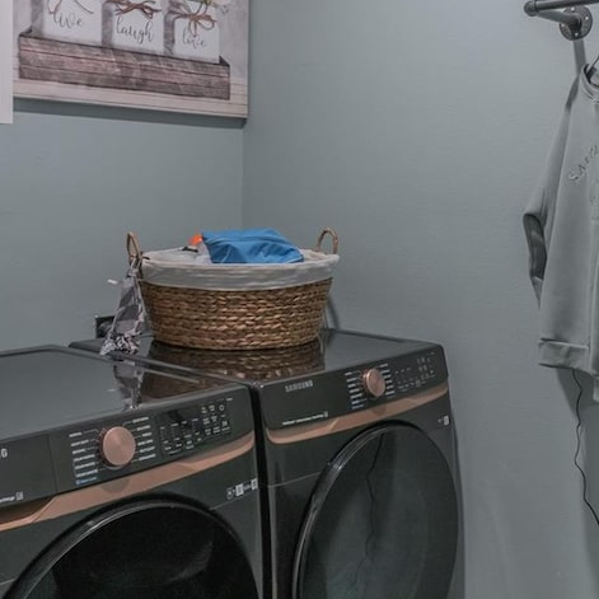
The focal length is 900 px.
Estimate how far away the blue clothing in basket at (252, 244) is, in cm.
203.5
